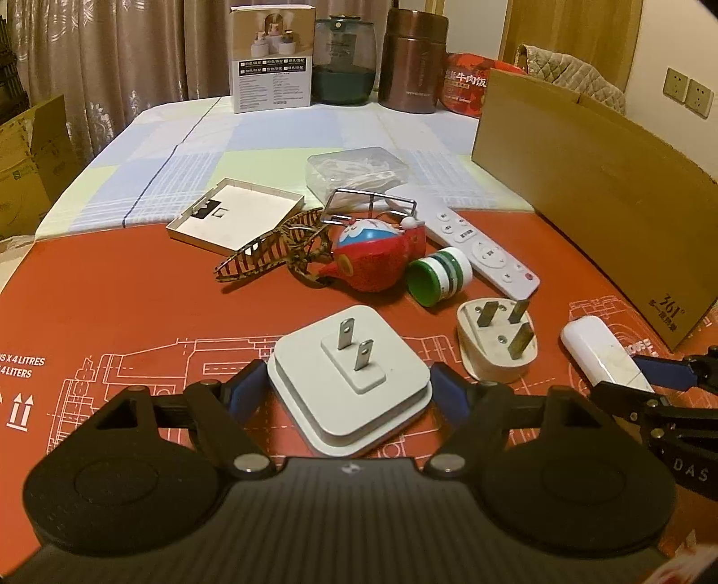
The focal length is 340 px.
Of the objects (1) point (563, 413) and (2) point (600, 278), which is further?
(2) point (600, 278)

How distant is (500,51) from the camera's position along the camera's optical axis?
1.885 feet

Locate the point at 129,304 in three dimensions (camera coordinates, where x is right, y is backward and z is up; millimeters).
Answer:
(-151, -193, -13)

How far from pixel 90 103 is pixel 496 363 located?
70.11 inches

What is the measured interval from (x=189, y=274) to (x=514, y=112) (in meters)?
0.356

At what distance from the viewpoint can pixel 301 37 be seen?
1.385 feet

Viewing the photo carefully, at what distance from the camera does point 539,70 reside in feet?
1.780

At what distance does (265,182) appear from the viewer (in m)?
0.316

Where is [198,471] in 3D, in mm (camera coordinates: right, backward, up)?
(-30, -54, -37)

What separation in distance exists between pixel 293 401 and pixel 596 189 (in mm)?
303

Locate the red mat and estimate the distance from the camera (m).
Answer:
(112, 292), 0.200 m

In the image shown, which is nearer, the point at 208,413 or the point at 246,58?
the point at 208,413

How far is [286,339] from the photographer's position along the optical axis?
14.0cm

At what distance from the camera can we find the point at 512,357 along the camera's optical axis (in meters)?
0.162

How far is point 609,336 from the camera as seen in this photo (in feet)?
0.573

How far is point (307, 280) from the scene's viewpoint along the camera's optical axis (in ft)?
0.732

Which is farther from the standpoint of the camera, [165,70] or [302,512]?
[165,70]

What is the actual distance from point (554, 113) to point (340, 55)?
1.211 ft
